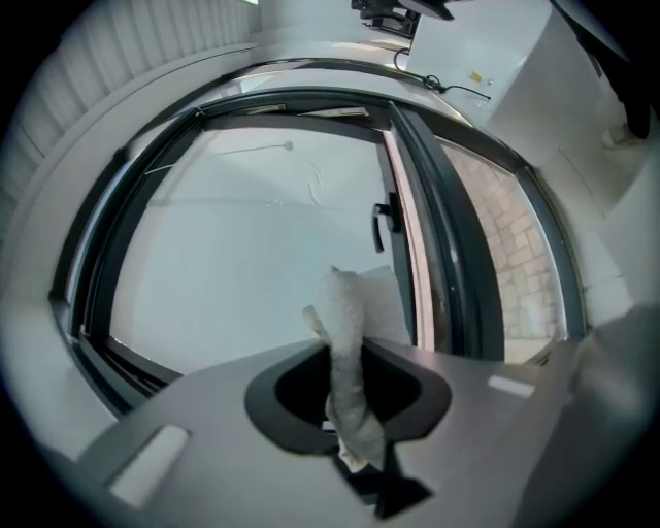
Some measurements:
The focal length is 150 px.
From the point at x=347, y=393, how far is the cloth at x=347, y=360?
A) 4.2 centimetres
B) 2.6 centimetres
B
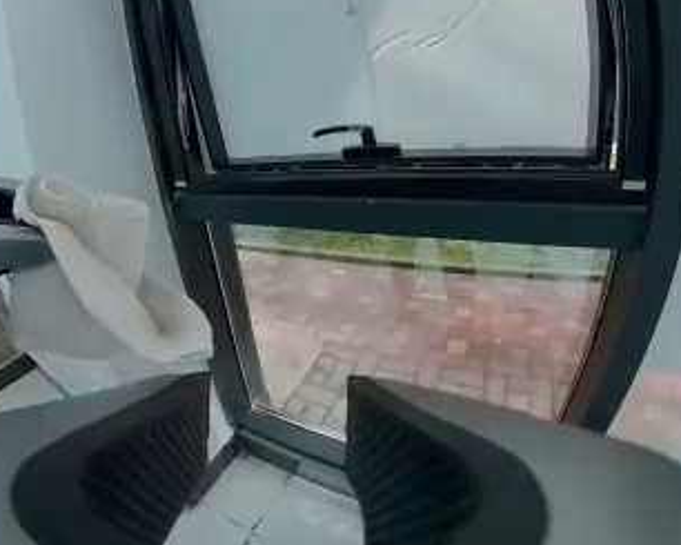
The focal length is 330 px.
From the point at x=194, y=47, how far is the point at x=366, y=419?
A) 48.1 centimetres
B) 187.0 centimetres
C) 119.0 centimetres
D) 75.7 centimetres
D
